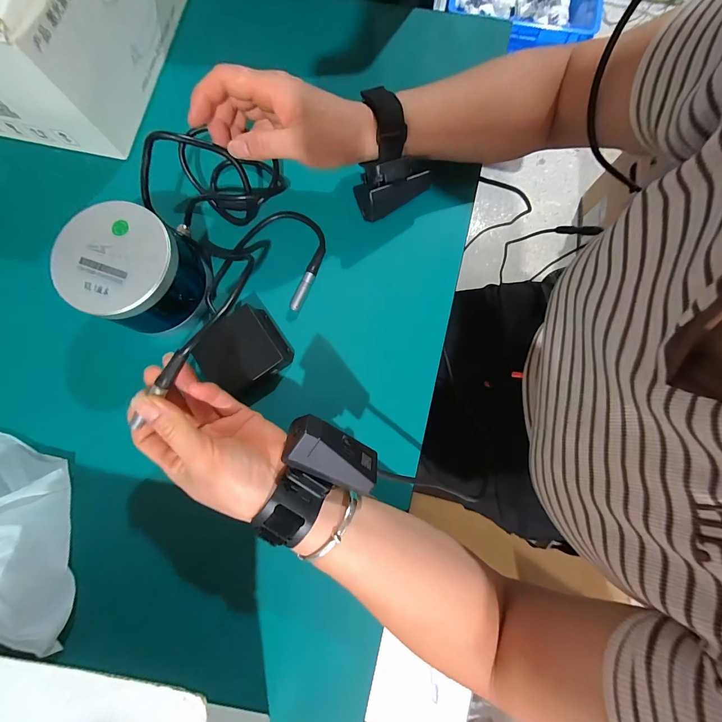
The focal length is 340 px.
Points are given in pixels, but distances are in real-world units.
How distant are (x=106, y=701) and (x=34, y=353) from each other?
1.054ft

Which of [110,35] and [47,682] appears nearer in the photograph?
[47,682]

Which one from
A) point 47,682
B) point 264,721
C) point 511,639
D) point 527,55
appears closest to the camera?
point 47,682

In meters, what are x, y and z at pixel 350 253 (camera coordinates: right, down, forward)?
(-0.012, -0.113, 0.353)

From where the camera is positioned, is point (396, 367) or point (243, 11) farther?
point (243, 11)

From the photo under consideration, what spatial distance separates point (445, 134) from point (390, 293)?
0.153 metres

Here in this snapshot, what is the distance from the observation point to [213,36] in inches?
16.09

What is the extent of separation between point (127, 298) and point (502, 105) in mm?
372

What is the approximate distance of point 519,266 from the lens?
3.607ft

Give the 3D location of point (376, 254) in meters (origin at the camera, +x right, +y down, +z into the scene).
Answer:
(0.016, -0.112, 0.354)

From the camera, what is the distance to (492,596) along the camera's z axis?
0.259m

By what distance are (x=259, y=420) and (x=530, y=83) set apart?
0.390 metres

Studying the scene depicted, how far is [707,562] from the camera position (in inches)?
6.13

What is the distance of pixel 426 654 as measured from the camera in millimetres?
255

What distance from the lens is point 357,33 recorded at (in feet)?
1.347

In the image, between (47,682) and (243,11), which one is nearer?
(47,682)

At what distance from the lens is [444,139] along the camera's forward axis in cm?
31.4

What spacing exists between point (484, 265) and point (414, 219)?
2.871 feet

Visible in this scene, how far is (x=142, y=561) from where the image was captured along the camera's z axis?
0.308 m

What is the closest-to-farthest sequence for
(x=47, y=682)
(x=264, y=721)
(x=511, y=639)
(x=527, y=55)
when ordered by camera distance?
1. (x=47, y=682)
2. (x=511, y=639)
3. (x=264, y=721)
4. (x=527, y=55)

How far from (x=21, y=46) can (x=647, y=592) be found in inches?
22.50

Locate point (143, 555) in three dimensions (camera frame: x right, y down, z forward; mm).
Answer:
(-201, 180, 310)

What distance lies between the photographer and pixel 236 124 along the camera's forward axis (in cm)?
30.5
